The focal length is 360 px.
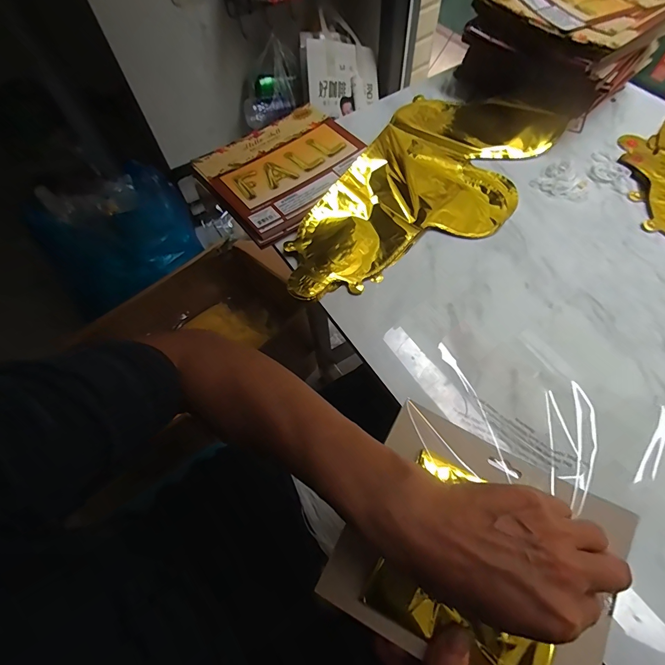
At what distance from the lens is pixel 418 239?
0.422m

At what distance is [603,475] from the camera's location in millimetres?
289

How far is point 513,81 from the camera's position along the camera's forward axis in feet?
1.623

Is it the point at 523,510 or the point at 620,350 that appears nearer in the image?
the point at 523,510

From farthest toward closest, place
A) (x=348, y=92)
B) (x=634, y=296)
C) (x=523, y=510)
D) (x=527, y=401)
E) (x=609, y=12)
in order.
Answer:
1. (x=348, y=92)
2. (x=609, y=12)
3. (x=634, y=296)
4. (x=527, y=401)
5. (x=523, y=510)

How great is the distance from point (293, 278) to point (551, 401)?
0.901 feet

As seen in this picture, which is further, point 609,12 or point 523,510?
point 609,12

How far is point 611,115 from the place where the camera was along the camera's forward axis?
0.515 metres

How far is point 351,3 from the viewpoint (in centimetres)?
83.9

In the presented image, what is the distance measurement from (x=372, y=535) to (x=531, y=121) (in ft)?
1.819

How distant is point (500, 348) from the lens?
35.6 centimetres

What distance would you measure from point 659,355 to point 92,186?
1119mm

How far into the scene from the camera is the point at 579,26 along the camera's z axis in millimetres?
430

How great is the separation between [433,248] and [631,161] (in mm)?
298

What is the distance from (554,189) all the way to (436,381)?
30.4 cm

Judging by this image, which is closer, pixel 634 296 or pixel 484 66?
pixel 634 296

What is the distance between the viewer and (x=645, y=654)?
0.794 feet

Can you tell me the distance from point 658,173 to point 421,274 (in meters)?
0.340

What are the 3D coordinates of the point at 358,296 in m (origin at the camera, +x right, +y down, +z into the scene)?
(0.029, -0.039, 0.392)

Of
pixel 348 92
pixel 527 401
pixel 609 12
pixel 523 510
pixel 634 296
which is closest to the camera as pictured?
pixel 523 510

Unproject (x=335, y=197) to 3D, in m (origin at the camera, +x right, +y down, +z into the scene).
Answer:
(0.005, -0.164, 0.443)

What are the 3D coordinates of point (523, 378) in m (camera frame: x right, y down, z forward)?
(0.180, 0.043, 0.338)

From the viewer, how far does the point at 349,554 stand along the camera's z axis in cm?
27.8
